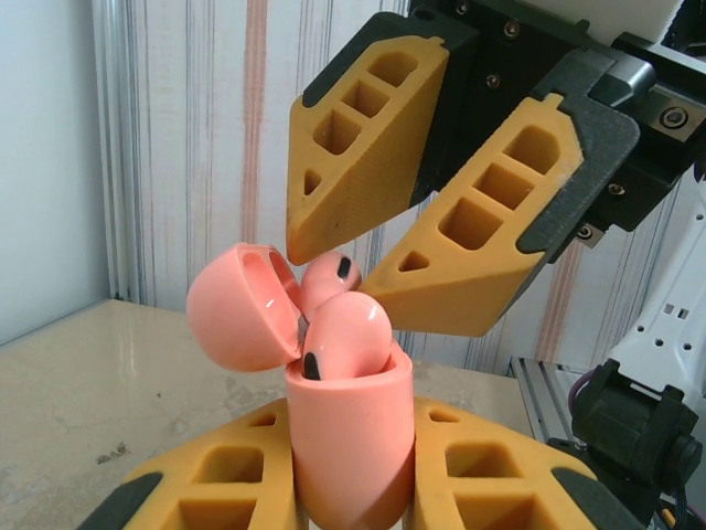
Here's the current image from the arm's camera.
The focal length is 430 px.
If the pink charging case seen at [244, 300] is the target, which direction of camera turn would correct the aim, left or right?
left
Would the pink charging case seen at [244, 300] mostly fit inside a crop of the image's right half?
no
